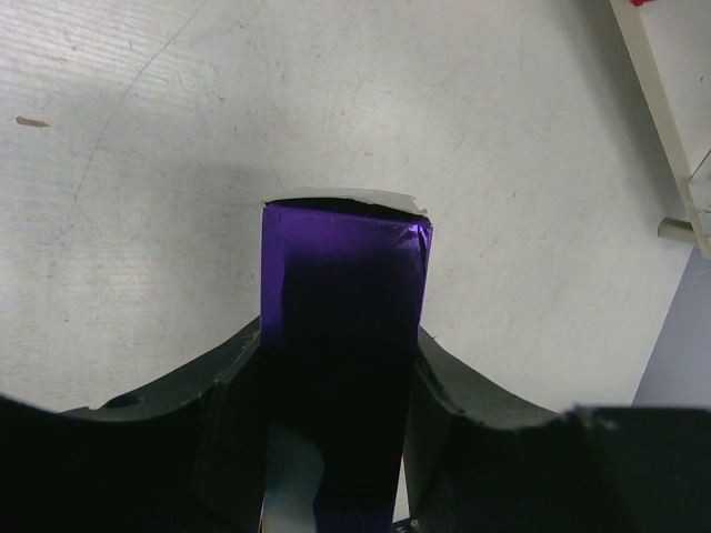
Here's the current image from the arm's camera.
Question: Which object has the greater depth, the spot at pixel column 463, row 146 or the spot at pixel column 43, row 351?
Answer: The spot at pixel column 463, row 146

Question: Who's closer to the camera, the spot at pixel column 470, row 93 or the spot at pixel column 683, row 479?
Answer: The spot at pixel column 683, row 479

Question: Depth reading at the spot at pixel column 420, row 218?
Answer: 10.1 cm

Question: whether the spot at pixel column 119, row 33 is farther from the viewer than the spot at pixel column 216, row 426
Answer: Yes

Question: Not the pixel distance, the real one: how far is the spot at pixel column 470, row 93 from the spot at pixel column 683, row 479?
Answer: 33.0 cm

